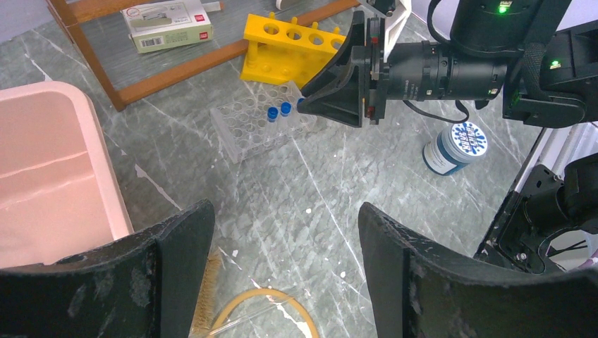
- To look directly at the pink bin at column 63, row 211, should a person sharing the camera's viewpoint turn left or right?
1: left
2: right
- 1: left
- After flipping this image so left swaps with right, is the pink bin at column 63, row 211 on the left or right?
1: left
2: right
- 2: right
